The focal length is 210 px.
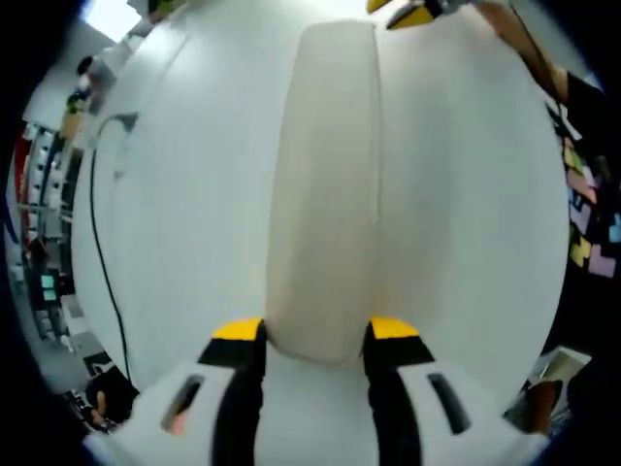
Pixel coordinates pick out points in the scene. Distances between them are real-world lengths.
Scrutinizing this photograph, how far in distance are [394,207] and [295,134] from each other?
73 millimetres

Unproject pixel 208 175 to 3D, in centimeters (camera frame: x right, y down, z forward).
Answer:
(-9.1, -4.6, 14.9)

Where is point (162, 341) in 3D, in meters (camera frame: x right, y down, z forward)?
(-0.182, 0.132, 0.161)

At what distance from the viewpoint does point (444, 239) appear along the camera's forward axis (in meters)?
0.112

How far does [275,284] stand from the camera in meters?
0.100

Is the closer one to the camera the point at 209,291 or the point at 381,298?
the point at 381,298

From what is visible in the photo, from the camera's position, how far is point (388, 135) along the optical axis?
12.2 cm

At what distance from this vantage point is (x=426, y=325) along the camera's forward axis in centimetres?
11.2

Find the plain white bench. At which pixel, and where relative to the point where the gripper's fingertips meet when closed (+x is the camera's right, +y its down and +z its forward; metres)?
[184, 242], offset (-0.113, -0.039, 0.028)

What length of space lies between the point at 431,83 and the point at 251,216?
7.12 inches

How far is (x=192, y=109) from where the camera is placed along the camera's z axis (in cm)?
16.1

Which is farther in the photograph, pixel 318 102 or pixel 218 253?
pixel 218 253

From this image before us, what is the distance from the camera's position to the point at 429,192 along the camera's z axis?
0.379ft

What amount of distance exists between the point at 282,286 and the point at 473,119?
18.3cm

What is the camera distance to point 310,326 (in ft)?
0.302

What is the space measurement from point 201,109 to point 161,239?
0.456 feet

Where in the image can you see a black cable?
(102,261)

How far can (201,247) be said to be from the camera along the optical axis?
5.81 inches
